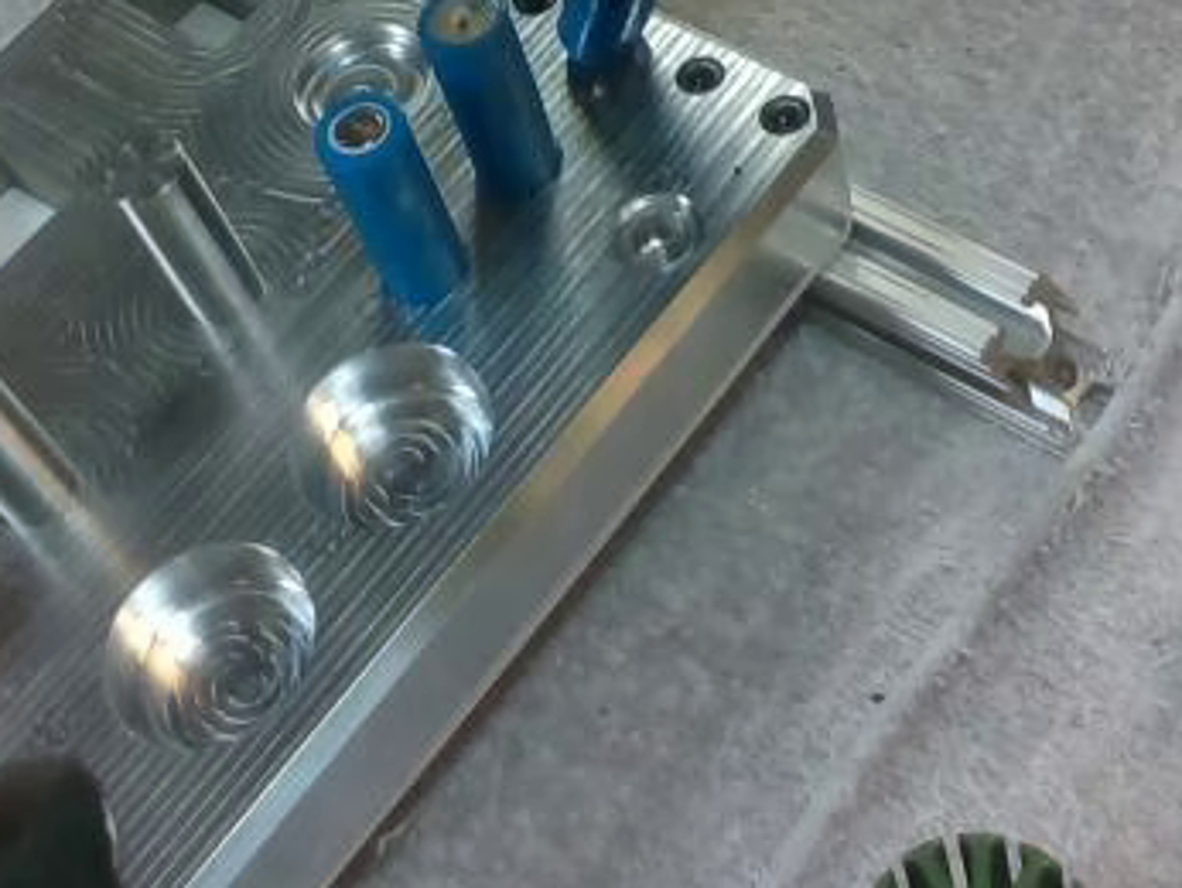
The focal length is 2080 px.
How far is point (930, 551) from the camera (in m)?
0.427
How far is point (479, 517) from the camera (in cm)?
38.9
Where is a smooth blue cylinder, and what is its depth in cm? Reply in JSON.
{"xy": [473, 49], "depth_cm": 39.5}
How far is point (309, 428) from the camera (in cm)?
40.8
